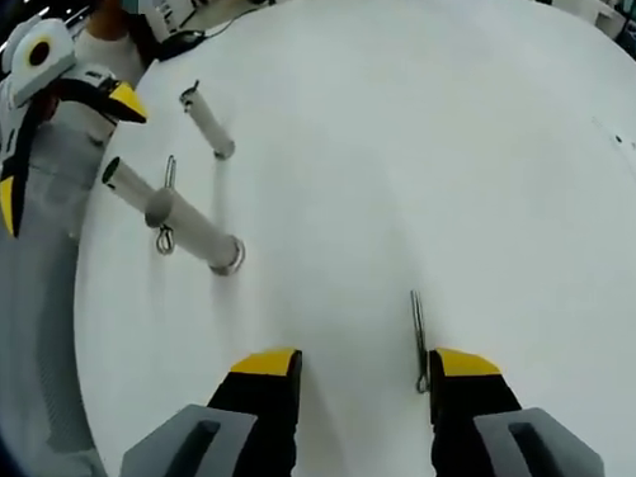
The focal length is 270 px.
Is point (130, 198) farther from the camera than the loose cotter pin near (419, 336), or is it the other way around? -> point (130, 198)
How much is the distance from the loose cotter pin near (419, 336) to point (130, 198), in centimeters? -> approx. 19.5 cm
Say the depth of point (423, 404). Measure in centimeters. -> approx. 10.6 cm
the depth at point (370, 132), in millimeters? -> approx. 176 mm
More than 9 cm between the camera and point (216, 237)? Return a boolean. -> true
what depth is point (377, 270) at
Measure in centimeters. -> approx. 13.8 cm
